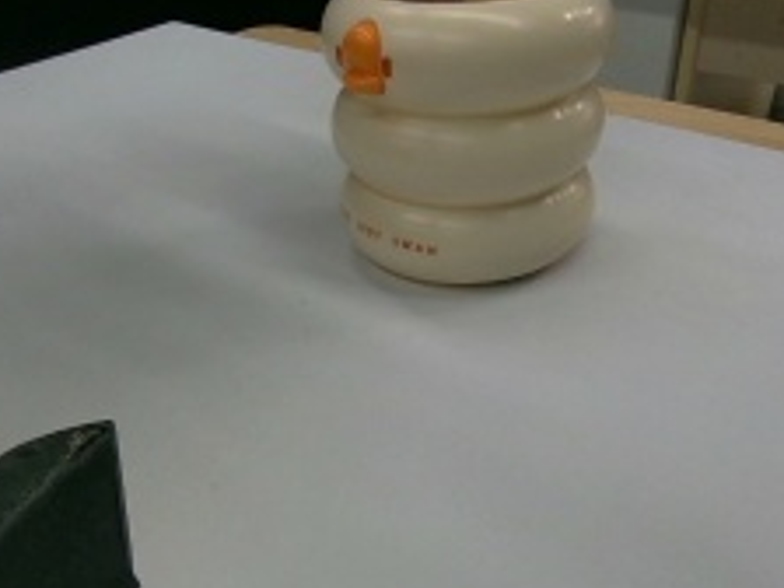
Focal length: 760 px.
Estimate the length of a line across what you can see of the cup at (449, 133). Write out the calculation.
Real span ≈ 9.6 cm
Edge pixels: (334, 133), (600, 133)
Span in pixels = 600 - 334 = 266 px
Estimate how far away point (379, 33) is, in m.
0.238
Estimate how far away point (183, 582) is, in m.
0.193
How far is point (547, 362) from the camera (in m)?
0.256
